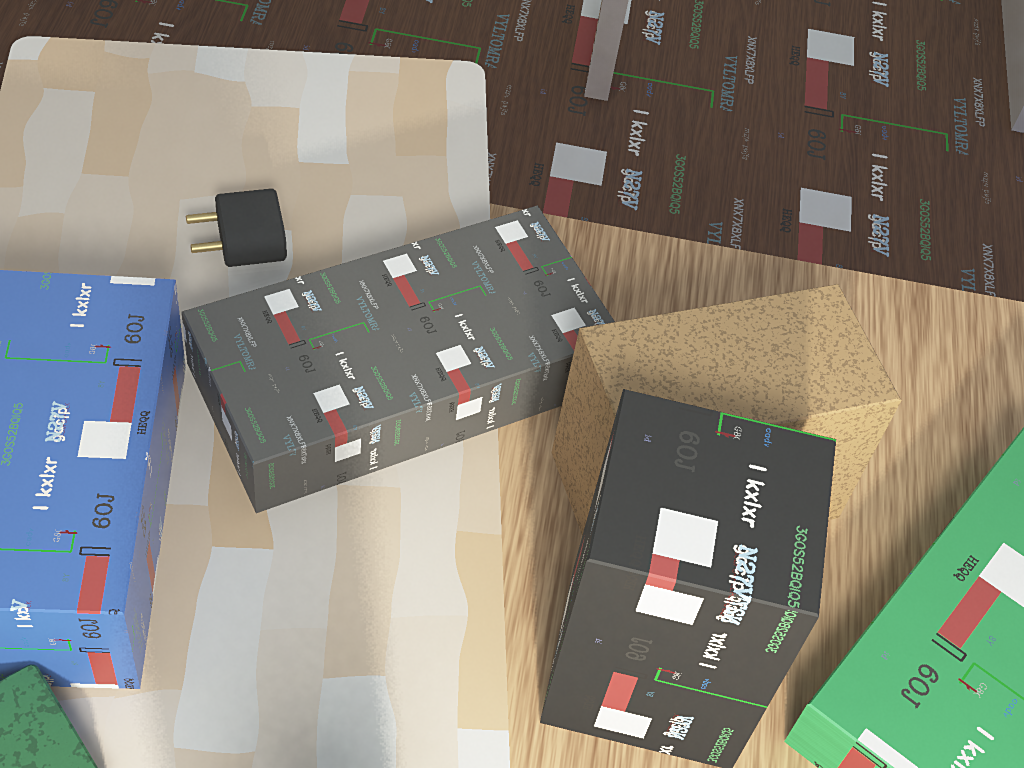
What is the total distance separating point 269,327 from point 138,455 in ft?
0.32

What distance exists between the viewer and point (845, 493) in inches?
25.61

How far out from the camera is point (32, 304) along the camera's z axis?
2.011 ft

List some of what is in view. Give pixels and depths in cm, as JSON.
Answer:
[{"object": "box", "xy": [691, 579], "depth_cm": 49.1}]

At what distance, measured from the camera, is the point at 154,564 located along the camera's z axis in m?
0.61

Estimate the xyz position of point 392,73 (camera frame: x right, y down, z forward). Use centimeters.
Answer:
(-6.5, -16.9, 81.1)

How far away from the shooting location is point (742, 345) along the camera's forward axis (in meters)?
0.60

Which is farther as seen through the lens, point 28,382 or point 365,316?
point 365,316

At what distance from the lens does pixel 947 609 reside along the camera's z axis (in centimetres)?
60.4

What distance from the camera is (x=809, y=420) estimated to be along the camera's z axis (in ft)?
1.93

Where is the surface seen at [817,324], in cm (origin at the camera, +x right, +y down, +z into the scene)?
(12.6, -2.5, 61.5)

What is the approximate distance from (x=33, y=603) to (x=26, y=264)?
227mm

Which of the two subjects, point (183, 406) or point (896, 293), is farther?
point (896, 293)

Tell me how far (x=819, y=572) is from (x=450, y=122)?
0.38 m

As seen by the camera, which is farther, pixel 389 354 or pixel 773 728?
pixel 389 354

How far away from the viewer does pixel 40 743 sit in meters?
0.54

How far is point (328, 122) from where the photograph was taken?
0.78 m

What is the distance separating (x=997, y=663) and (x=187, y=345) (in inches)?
14.46
